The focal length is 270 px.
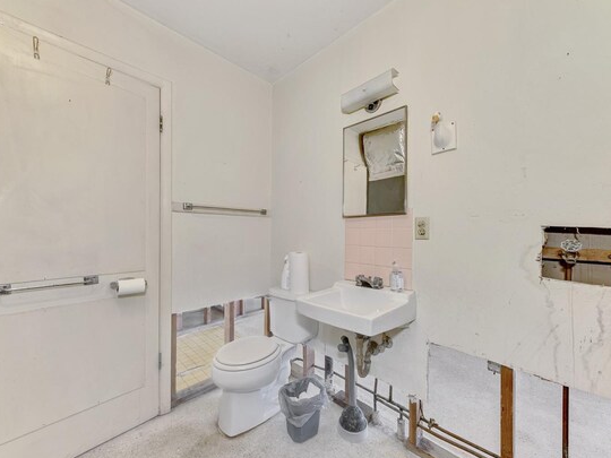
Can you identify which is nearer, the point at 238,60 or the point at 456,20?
the point at 456,20

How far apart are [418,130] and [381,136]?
245mm

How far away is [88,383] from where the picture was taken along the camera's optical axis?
150 cm

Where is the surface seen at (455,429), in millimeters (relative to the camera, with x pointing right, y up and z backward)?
(758, -1007, -1350)

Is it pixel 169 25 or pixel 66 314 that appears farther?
pixel 169 25

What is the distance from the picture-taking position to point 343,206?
177 centimetres

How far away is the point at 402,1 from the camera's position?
1470mm

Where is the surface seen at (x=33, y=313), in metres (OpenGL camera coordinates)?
(-1.31, -0.41, -1.35)

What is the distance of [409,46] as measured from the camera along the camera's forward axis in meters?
1.45

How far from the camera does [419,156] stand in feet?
4.63

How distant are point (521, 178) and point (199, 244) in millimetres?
1855

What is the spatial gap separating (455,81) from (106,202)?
6.32 feet

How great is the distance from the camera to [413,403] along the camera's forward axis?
1.46 m

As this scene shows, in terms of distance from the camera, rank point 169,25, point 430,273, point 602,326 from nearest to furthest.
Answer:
point 602,326 < point 430,273 < point 169,25

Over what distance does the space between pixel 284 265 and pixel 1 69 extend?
1.78 metres

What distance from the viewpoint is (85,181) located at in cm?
148

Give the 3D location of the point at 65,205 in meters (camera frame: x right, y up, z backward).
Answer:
(-1.23, 0.12, -1.43)

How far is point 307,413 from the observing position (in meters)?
1.54

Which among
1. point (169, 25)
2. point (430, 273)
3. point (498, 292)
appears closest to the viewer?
point (498, 292)

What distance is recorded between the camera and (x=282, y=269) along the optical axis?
2.23 metres

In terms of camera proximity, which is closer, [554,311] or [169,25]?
[554,311]

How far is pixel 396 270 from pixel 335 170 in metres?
0.77

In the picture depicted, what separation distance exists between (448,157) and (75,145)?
190 cm
